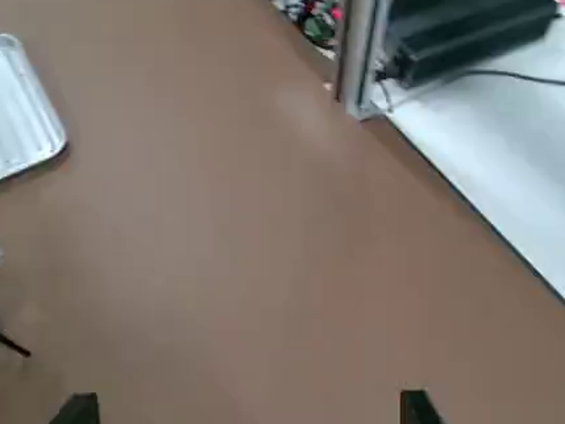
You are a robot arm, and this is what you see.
Operator: Would the spot at (3, 145) be more than 34 cm from the camera in this shot?
Robot: yes
Operator: How far is the spot at (191, 40) located from the spot at (310, 71) (centimeters)? Number only.
Robot: 18.0
Operator: Looking at this photo, what's the depth of the spot at (382, 215) (centimeters)? Number only.
Robot: 57.0
Operator: Depth of the spot at (191, 40) from the viewer (centimeters)? Number only.
Robot: 72.9
Operator: Checking: how far is the spot at (310, 71) from my camera right now (centimeters)? Number only.
Robot: 69.4
